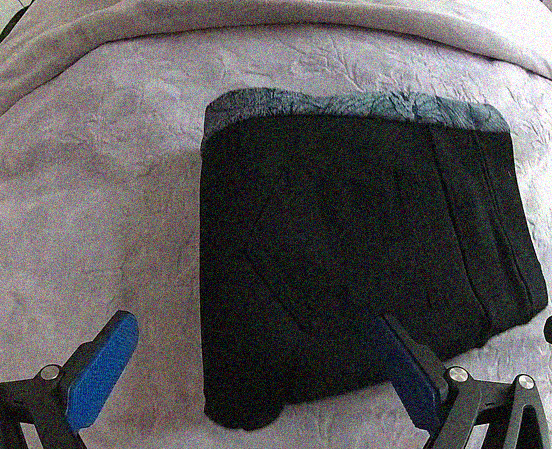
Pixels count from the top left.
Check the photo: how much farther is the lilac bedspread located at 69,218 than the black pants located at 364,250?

Roughly 2.7 inches.

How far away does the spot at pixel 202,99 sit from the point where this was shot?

Roughly 9.7 inches.

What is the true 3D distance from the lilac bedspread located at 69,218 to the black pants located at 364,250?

Roughly 10.3 inches.

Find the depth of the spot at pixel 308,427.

Roughly 6.7 inches.

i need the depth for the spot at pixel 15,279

Roughly 7.9 inches.

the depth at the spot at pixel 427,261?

Roughly 6.1 inches.

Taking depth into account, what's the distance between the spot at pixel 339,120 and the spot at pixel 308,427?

Roughly 8.7 inches.

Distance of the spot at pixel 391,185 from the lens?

Roughly 6.5 inches.

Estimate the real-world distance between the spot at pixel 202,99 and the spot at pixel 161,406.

Roughly 11.0 inches.

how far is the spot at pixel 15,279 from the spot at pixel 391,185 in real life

Roughly 14.5 inches.

